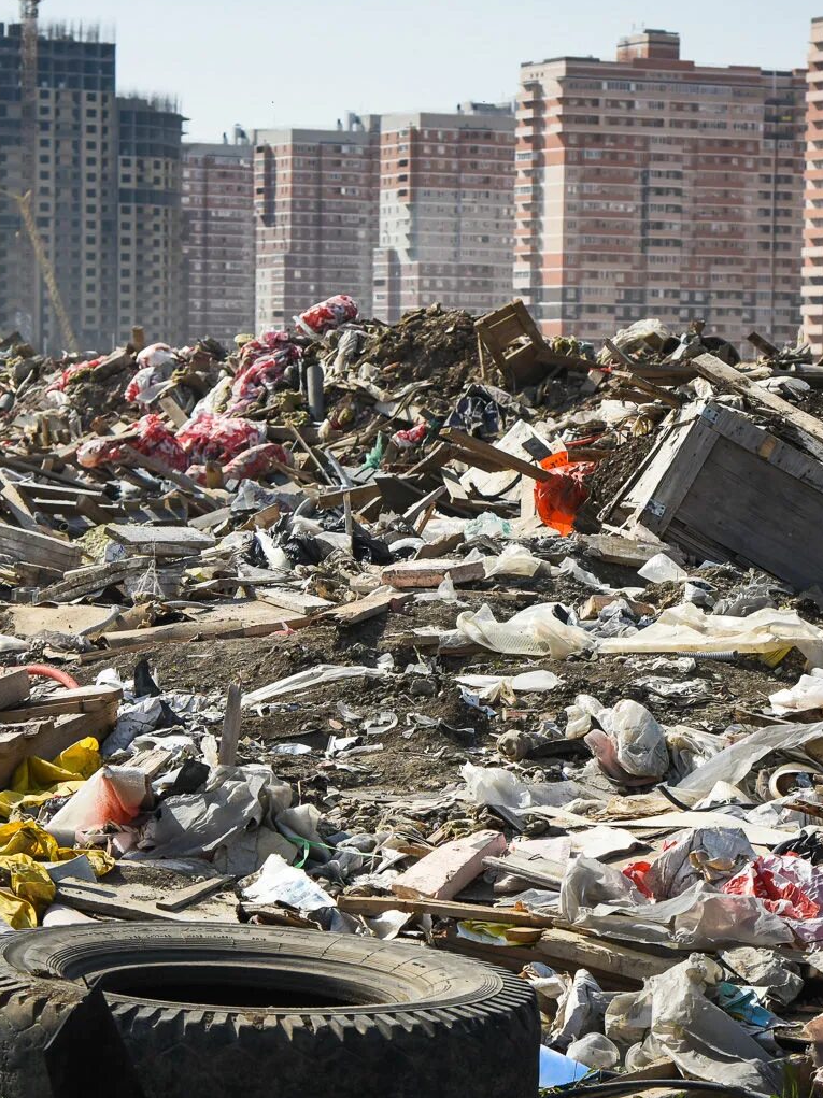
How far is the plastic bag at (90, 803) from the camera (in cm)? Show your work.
Edges: (64, 840), (136, 768)
True size ≈ 32.5 cm
Size in the image = √((136 - 64)² + (840 - 768)²) = 102 px
Focal length ≈ 1740 px
Distance = focal length × true size / size in the image = 1740 × 32.5 / 102 = 554.4 cm
